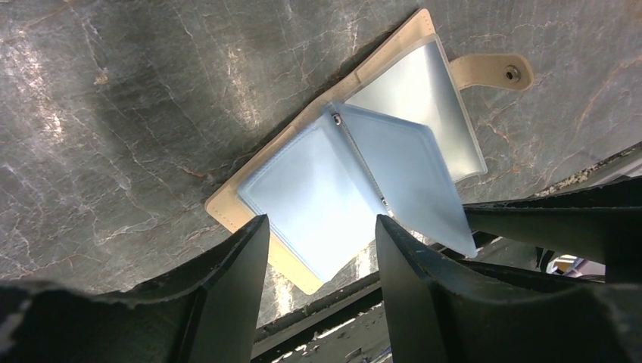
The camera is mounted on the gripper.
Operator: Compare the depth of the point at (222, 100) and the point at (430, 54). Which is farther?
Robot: It's the point at (430, 54).
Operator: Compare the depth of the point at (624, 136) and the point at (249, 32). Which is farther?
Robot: It's the point at (624, 136).
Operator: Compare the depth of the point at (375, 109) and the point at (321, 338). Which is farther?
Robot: It's the point at (321, 338).
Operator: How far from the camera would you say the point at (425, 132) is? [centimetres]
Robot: I'd estimate 12.4 cm.
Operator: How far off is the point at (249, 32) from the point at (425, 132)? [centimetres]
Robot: The distance is about 8.6 cm.
